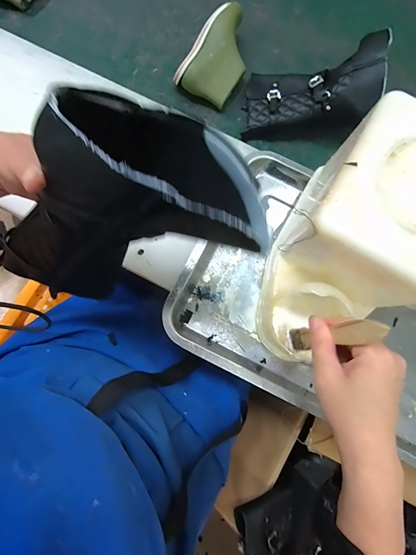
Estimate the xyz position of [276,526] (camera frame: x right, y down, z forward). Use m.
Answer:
(0.112, 0.407, 0.487)

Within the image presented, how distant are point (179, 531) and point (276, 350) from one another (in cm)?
21.0

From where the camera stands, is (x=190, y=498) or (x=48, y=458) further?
(x=190, y=498)

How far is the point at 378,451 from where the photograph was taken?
21.4 cm

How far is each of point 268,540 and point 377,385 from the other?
1.355 feet

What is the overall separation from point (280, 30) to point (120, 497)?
0.716m

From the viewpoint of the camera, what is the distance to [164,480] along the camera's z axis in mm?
301

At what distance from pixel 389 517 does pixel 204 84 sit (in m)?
0.571

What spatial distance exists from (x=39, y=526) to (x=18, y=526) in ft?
0.034

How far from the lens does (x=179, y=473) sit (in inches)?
12.59

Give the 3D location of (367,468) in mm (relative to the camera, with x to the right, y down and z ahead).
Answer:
(115, 137, 214)

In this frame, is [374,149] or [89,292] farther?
[89,292]

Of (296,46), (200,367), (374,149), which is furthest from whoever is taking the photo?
(296,46)

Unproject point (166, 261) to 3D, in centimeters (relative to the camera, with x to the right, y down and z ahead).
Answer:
(-5.6, -2.2, 40.1)

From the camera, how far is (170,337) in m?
0.359

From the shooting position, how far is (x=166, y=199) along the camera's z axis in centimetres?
16.1

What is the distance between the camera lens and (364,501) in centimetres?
21.4

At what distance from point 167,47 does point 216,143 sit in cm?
45.3

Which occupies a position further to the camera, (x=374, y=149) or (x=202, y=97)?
(x=202, y=97)

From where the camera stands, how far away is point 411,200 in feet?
0.791

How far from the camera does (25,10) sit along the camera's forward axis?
20.28 inches

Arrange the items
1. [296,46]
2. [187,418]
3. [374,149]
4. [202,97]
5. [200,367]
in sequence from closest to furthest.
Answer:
[374,149] < [187,418] < [200,367] < [202,97] < [296,46]

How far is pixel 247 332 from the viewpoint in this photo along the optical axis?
38.2cm
